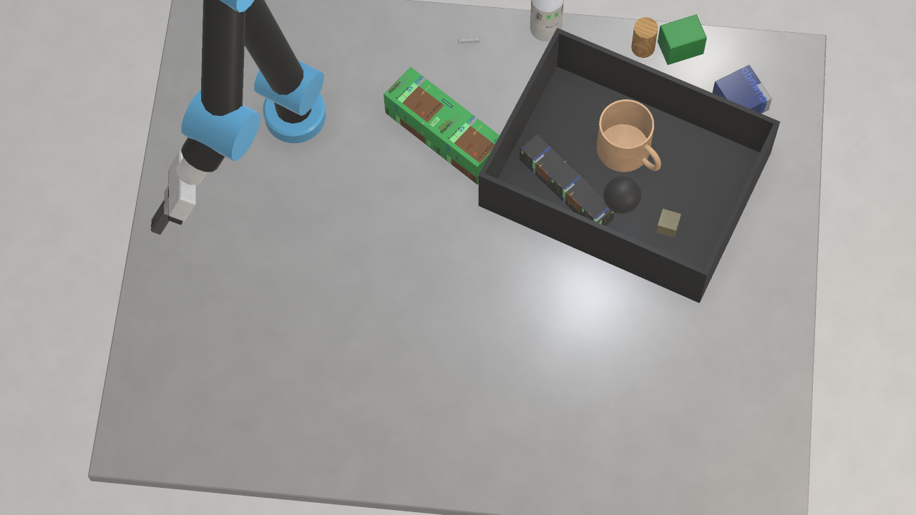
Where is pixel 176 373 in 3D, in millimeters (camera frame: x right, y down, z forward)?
(-454, 187, 3364)

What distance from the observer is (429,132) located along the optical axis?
3.46m

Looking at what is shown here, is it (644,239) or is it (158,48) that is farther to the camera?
(158,48)

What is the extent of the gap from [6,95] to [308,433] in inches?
52.85

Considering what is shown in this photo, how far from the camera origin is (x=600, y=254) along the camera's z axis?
11.204 ft

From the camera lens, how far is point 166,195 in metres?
3.14

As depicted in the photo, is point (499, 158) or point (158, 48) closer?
point (499, 158)

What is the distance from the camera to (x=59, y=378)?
4.06 meters

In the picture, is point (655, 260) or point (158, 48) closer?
point (655, 260)

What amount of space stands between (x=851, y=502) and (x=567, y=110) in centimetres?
99.4

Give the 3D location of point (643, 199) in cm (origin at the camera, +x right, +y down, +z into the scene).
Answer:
(30.9, -9.7, 347.0)

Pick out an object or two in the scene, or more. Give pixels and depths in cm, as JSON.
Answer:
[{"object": "box", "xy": [564, 181], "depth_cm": 343.4}]

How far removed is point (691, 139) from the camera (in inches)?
138.25

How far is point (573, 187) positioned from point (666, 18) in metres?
1.03

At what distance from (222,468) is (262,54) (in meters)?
0.66

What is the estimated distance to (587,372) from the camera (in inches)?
132.18

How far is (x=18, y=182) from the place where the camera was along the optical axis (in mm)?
4220

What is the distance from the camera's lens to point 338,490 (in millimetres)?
3286
